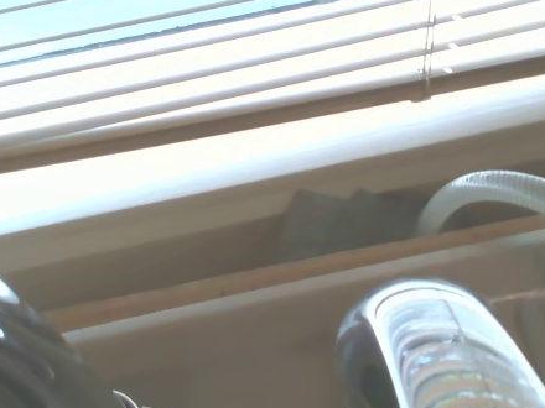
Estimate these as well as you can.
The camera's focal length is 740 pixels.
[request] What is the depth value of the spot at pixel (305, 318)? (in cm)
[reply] approx. 37.4 cm
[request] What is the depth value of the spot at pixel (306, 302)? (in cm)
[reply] approx. 37.7 cm
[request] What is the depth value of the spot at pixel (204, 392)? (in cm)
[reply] approx. 36.4 cm
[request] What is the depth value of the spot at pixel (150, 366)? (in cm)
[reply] approx. 37.0 cm
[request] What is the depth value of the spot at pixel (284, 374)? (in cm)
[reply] approx. 36.2 cm
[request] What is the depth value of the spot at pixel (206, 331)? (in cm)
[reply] approx. 37.6 cm
